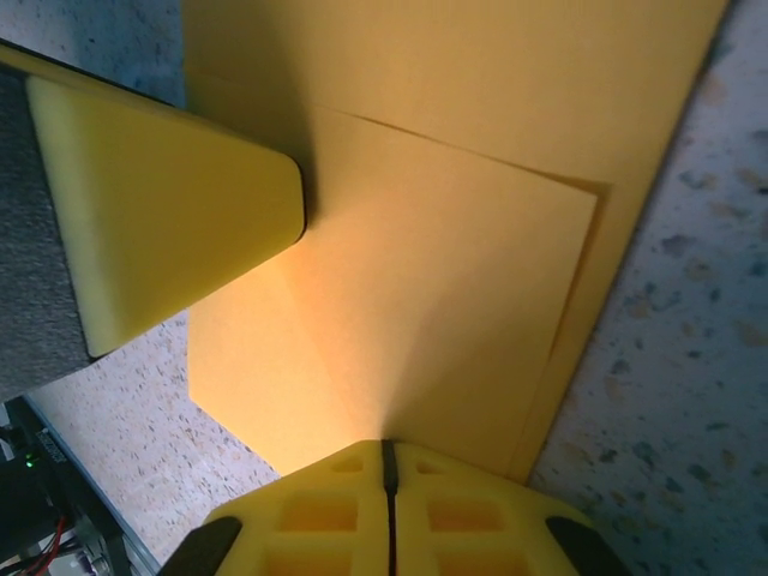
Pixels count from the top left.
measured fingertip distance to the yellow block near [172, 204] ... 2.5 inches
